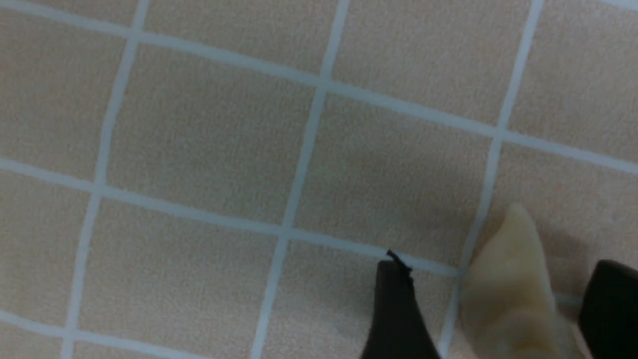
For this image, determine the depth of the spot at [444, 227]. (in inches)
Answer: approx. 4.7 in
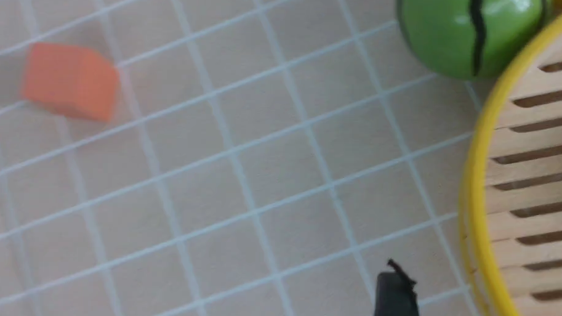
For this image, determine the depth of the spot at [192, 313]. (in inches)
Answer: approx. 12.1 in
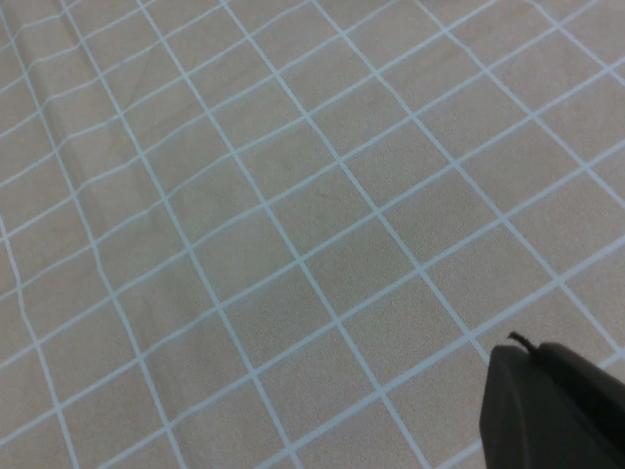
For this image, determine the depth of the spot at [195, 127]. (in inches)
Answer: approx. 14.2 in
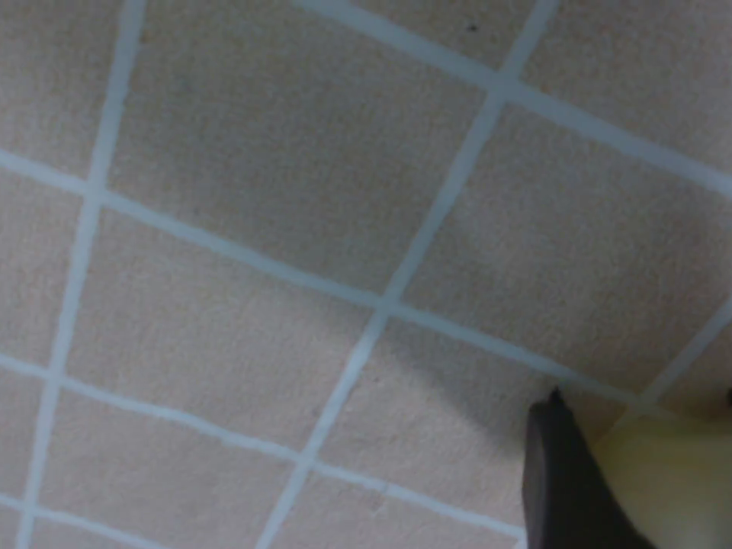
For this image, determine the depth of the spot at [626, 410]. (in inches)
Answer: approx. 4.7 in
